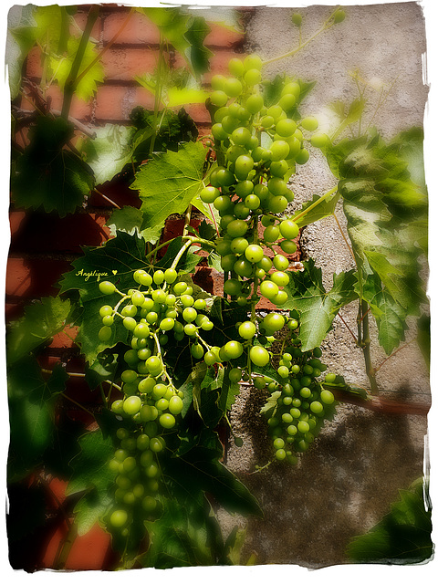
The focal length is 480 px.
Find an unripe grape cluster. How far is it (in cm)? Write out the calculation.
Pixel: (255, 179)
Endpoints: (253, 55), (255, 297)
Span in the image = √((255 − 253)² + (297 − 55)²) = 242 px
Actual span ≈ 20.9 cm
Distance from the camera = focal length × actual span ÷ span in the image = 480 × 20.9 ÷ 242 = 41.5 cm
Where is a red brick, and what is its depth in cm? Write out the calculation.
Pixel: (58, 232)
Endpoints: (13, 235), (109, 229)
Span in the image = √((109 − 13)² + (235 − 229)²) = 96 px
Actual span ≈ 12.4 cm
Distance from the camera = focal length × actual span ÷ span in the image = 480 × 12.4 ÷ 96 = 62.0 cm
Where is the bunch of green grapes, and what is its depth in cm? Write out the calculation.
Pixel: (148, 380)
Endpoints: (126, 529), (161, 270)
Span in the image = √((161 − 126)² + (529 − 270)²) = 261 px
Actual span ≈ 24.5 cm
Distance from the camera = focal length × actual span ÷ span in the image = 480 × 24.5 ÷ 261 = 45.1 cm
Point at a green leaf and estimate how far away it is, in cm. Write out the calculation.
Pixel: (92, 298)
Endpoints: (87, 359), (119, 232)
Span in the image = √((119 − 87)² + (359 − 232)²) = 131 px
Actual span ≈ 13.1 cm
Distance from the camera = focal length × actual span ÷ span in the image = 480 × 13.1 ÷ 131 = 48.0 cm
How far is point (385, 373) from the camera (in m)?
0.608
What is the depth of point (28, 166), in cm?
53.2
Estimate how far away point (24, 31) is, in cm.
54.7
